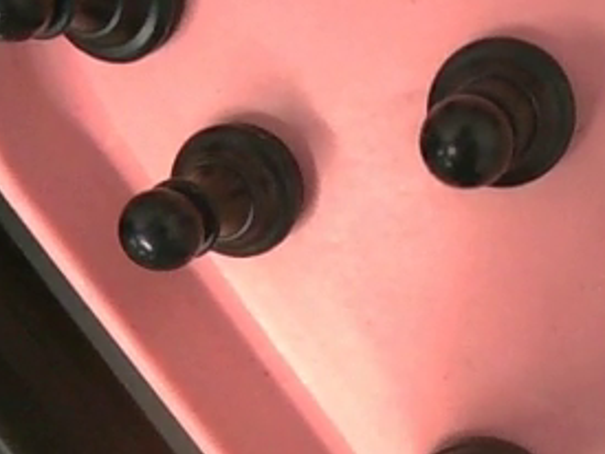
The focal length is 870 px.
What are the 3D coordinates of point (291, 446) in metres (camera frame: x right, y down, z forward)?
(-0.001, 0.028, 0.111)

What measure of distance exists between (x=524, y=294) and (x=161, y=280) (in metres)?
0.04

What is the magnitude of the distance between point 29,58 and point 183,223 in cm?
3.5

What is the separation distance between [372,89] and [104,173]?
1.44 inches

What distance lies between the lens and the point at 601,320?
0.312ft

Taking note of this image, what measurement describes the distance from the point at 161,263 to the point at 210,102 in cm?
2.6

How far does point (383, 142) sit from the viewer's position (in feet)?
0.33

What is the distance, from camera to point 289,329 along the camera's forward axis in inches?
4.39

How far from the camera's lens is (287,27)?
100 millimetres

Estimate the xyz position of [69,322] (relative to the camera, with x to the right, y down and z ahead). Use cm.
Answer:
(-3.7, 1.6, 14.6)

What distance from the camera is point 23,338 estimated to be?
146mm

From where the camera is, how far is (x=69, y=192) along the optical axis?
0.11 m

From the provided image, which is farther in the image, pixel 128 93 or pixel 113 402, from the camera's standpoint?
pixel 113 402

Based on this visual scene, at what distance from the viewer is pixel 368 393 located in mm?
110

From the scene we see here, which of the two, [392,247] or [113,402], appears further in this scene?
[113,402]

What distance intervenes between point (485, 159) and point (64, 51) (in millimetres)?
58

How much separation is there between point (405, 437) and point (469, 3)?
0.05 m

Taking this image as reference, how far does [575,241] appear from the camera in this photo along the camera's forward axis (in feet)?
0.31

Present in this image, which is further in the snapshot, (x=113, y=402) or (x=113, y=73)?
(x=113, y=402)

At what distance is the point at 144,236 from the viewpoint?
8.8cm

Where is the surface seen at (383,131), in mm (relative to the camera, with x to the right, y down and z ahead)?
(9, -11, 99)
